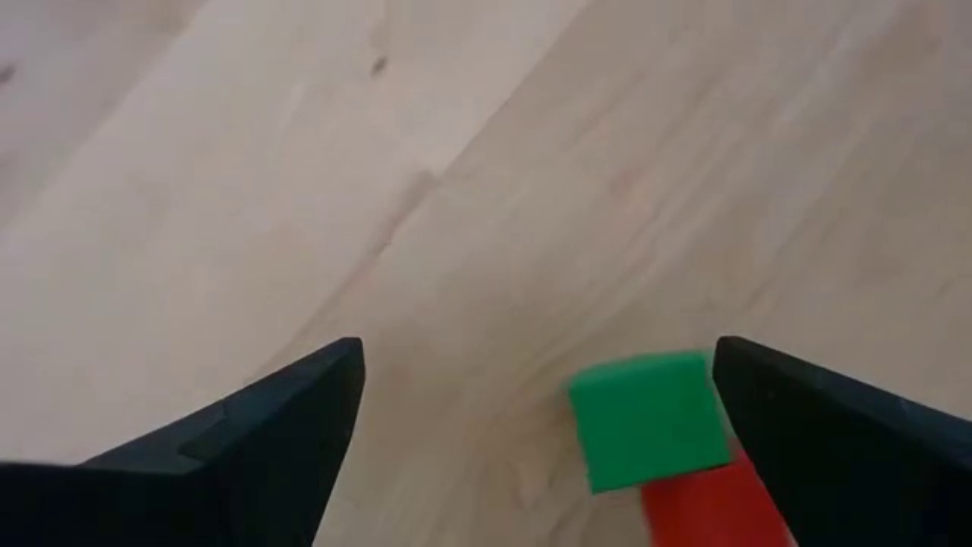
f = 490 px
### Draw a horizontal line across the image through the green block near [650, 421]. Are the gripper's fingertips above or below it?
In the image, the gripper's fingertips are above the green block near [650, 421].

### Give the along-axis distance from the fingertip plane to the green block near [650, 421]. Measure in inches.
0.3 inches forward.

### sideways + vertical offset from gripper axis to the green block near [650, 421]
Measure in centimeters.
It's 3.1 centimeters to the right and 2.1 centimeters down.

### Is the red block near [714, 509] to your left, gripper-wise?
No

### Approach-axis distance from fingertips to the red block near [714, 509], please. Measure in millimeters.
6 millimeters along the approach axis.

